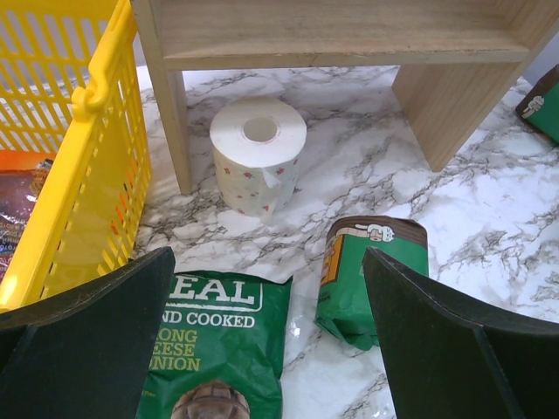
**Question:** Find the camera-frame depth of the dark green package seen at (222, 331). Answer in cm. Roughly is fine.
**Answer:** That's 35 centimeters.

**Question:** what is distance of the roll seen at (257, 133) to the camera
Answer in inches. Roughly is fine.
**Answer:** Maybe 16 inches.

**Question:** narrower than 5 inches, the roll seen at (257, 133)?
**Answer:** yep

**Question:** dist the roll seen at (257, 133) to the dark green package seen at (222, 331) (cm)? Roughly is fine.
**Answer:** Close to 22 centimeters.

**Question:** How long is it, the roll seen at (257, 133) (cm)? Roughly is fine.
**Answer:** Probably 15 centimeters.

